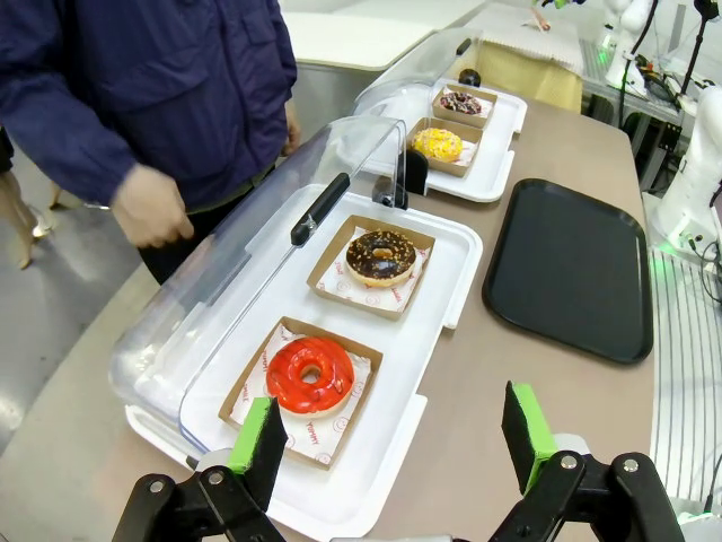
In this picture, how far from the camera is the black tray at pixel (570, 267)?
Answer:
approx. 22.6 in
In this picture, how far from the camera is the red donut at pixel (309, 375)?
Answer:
approx. 17.8 in
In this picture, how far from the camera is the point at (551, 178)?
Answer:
approx. 28.4 in
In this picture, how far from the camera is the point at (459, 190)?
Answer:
approx. 25.6 in
